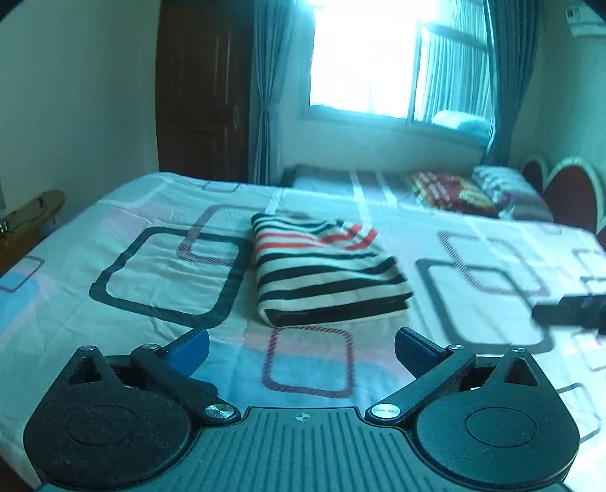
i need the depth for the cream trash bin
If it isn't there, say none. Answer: none
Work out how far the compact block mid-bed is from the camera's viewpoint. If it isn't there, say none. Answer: Approximately 43 cm.
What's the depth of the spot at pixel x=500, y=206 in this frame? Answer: Approximately 150 cm.
